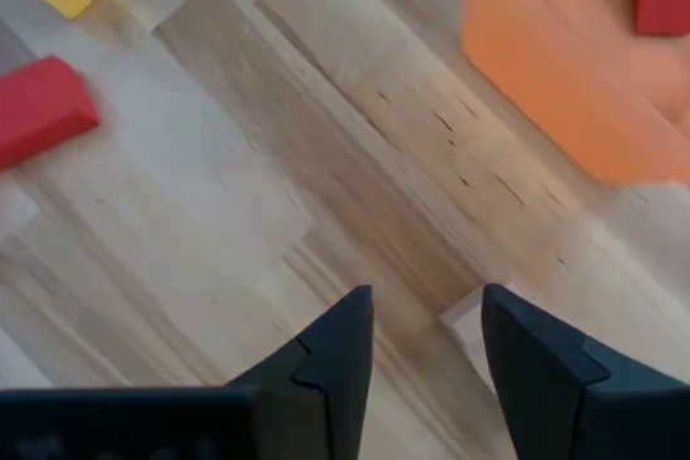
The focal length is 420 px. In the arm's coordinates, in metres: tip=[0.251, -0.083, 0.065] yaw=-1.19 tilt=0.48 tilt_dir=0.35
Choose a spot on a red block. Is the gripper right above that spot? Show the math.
Red block: at (36, 110)
Going straight down, the gripper lands at: (413, 294)
Gap right in the picture ~ -0.159 m
Gap up in the picture ~ 0.076 m
Picture right, in the arm's axes = (cos(yaw), sin(yaw)) = (cos(-1.19), sin(-1.19)) = (0.372, -0.928)
Picture up, in the arm's axes = (-sin(yaw), cos(yaw)) = (0.928, 0.372)
Move = gap right * picture right + gap up * picture up = -0.159 * (0.372, -0.928) + 0.076 * (0.928, 0.372) = (0.011, 0.176) m
Target = tip + move = (0.251, -0.083) + (0.011, 0.176) = (0.262, 0.093) m
Distance to move = sqrt(0.011**2 + 0.176**2) = 0.176 m
Lined up (within 0.02 m)? 0.176 >= 0.02, so no
